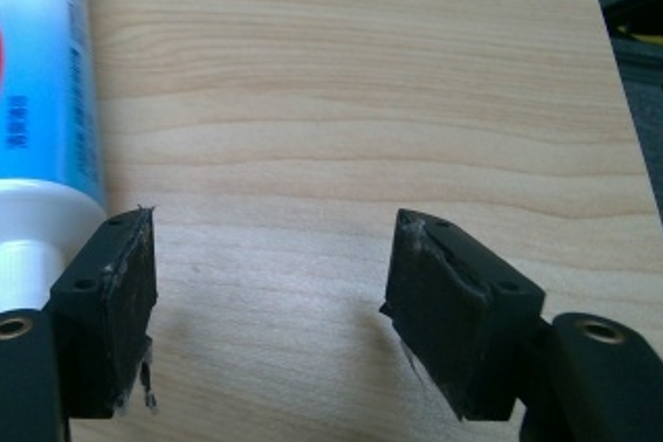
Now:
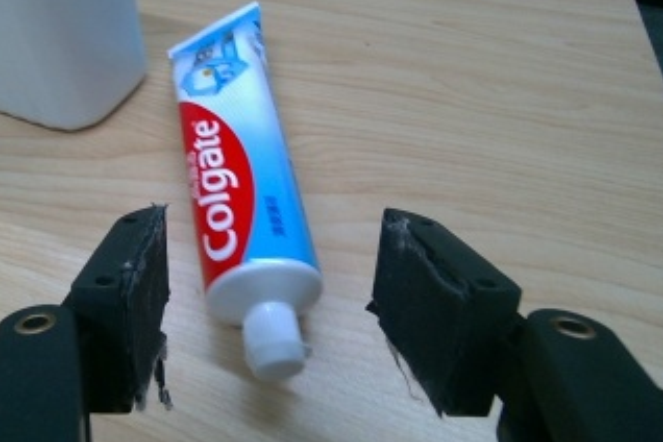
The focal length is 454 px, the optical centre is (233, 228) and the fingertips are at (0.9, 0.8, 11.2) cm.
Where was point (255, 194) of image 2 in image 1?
out of view
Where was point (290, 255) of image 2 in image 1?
[34, 174]
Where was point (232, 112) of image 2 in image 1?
out of view
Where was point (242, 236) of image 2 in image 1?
out of view
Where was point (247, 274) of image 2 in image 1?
out of view
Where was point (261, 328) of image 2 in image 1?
[6, 276]
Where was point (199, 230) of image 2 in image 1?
out of view
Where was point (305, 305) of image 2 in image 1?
[78, 240]
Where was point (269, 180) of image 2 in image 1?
[26, 74]
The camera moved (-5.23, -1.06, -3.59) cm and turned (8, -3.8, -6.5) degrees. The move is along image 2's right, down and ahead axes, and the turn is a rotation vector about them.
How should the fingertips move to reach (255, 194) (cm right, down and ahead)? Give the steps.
Match in image 1: out of view, so can't triangulate
Estimated depth ≈ 14.9 cm
Right of the camera = (x − centre x) × depth / focal length = (255 − 233) × 14.9 / 454 = 0.7 cm
Down from the camera = (y − centre y) × depth / focal length = (194 − 228) × 14.9 / 454 = -1.1 cm
From the fingertips = (right, down, depth) − fingertips = (0.7, -1.1, 14.9) − (0.9, 0.8, 11.2) = (-0.2, -1.9, 3.7) cm
Between the fingers? no
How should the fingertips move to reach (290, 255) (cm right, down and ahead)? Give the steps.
Match in image 1: (34, 174)
Lens distortion: small
Without the rotation = (34, 174) rotated by (-8, 3.8, 6.5) degrees = (74, 218)
Parallax in x = 74 − 290 = -216 px
Pixels from centre = 74 − 233 = -159 px
Depth = (focal length × move right − pixels from centre × move ahead) / parallax = (454 × (-5.23) − (-159) × (-3.59)) / (-216) = (-2374.42 − 570.81) / (-216) = -2945.23 / (-216) = 13.6 cm
Right of the camera = (x − centre x) × depth / focal length = (290 − 233) × 13.6 / 454 = 1.7 cm
Down from the camera = (y − centre y) × depth / focal length = (255 − 228) × 13.6 / 454 = 0.8 cm
From the fingertips = (right, down, depth) − fingertips = (1.7, 0.8, 13.6) − (0.9, 0.8, 11.2) = (0.8, 0.0, 2.4) cm
Between the fingers? no
